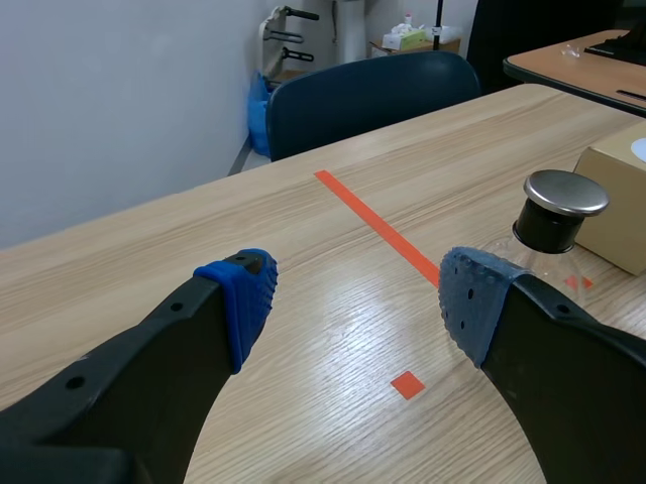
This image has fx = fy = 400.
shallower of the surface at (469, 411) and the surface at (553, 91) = the surface at (469, 411)
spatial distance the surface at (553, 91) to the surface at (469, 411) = 70 centimetres
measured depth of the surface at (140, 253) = 45 centimetres
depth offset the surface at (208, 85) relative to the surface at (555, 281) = 135 centimetres
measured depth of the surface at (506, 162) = 56 centimetres
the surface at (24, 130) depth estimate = 85 centimetres
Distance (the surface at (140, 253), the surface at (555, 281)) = 41 centimetres
